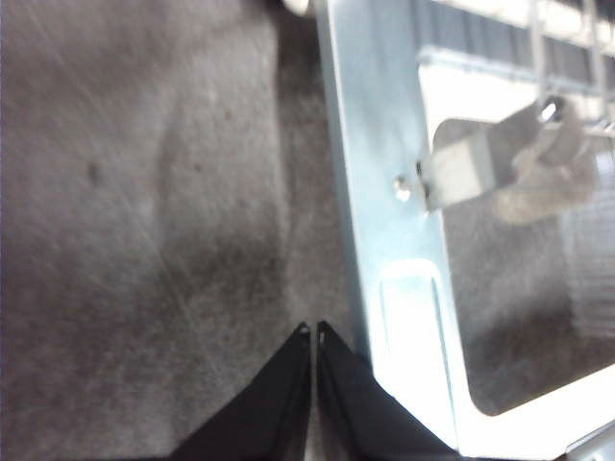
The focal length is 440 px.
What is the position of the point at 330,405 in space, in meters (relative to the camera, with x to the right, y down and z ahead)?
(0.003, 0.034, 0.085)

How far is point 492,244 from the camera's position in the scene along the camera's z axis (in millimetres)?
200

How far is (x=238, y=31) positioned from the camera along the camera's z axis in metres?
0.15

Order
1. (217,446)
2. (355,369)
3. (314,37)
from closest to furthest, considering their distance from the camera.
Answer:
(217,446) < (355,369) < (314,37)

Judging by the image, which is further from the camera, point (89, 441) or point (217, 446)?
point (89, 441)

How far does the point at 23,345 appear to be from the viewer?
0.10m

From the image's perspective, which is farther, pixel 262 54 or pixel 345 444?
pixel 262 54

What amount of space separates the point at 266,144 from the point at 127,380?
82 millimetres

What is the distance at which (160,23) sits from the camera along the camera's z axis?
0.440 ft

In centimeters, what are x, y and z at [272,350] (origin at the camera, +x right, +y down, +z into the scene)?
(-1.3, 3.7, 13.7)

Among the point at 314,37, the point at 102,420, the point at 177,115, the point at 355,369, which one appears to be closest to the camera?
the point at 355,369

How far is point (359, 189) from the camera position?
10.7 cm

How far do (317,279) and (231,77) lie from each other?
73 millimetres

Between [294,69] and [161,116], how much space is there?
0.172ft

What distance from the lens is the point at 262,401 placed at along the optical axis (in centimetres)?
7.9

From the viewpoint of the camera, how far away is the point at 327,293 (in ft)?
0.49

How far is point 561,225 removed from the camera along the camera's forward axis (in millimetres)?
229

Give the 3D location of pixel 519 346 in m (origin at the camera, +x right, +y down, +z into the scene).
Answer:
(0.091, 0.052, 0.196)

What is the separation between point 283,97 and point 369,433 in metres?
0.12

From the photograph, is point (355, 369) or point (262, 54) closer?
point (355, 369)

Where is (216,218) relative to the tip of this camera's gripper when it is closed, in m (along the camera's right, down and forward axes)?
(-0.030, -0.031, 0.001)

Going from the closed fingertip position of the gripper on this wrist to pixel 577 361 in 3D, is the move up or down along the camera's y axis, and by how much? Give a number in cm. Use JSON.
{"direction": "down", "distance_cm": 3.7}

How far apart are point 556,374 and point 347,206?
0.16 metres

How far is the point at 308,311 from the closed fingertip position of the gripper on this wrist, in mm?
13

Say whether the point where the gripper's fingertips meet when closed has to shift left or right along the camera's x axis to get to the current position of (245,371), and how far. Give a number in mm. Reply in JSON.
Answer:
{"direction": "left", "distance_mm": 21}

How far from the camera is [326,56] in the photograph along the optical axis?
112mm
